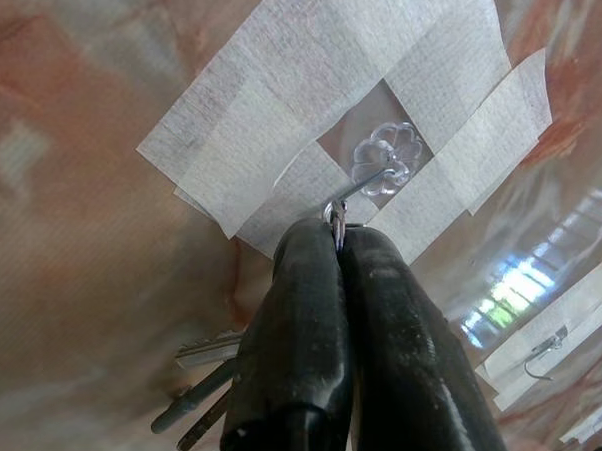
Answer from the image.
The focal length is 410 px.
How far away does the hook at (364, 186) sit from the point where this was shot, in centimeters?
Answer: approximately 12.1 cm
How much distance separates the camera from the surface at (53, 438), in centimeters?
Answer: approximately 12.5 cm
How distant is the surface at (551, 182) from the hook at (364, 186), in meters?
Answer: approximately 0.086 m
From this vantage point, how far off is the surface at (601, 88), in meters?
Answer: approximately 0.139 m
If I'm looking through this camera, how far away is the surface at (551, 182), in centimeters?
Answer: approximately 15.7 cm
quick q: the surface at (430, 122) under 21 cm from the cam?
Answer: yep
